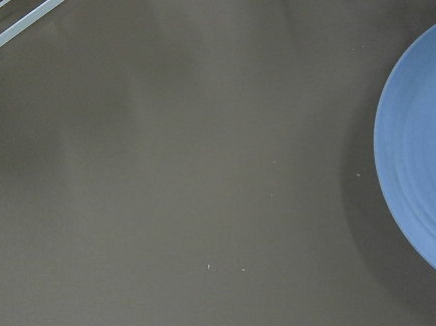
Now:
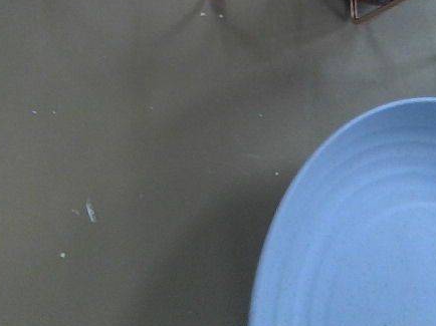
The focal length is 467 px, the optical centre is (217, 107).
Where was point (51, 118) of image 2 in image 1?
[362, 50]
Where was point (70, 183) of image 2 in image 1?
[383, 81]
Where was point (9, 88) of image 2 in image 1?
[336, 41]
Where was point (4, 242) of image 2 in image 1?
[360, 117]
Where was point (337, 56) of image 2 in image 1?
out of view
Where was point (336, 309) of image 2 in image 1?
out of view
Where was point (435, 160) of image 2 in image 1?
out of view
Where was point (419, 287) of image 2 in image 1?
out of view
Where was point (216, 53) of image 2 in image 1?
out of view
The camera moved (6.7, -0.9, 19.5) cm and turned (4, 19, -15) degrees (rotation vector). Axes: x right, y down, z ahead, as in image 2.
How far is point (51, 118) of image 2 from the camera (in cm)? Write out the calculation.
In image 1: (362, 50)
Lens distortion: small
Corrected for the turn = (362, 50) rotated by (-4, -19, 15) degrees = (209, 102)
Parallax in x = 209 - 51 = 158 px
Pixels from centre = 209 - 217 = -8 px
Depth = (focal length * move right - pixels from centre * move ahead) / parallax = (467 * 6.7 - (-8) * 19.5) / 158 = (3128.9 - (-156)) / 158 = 3284.9 / 158 = 20.8 cm
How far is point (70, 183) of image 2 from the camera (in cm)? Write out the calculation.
In image 1: (383, 81)
Lens distortion: small
Corrected for the turn = (383, 81) rotated by (-4, -19, 15) degrees = (220, 136)
Parallax in x = 220 - 70 = 150 px
Pixels from centre = 220 - 217 = 3 px
Depth = (focal length * move right - pixels from centre * move ahead) / parallax = (467 * 6.7 - 3 * 19.5) / 150 = (3128.9 - 58.5) / 150 = 3070.4 / 150 = 20.5 cm
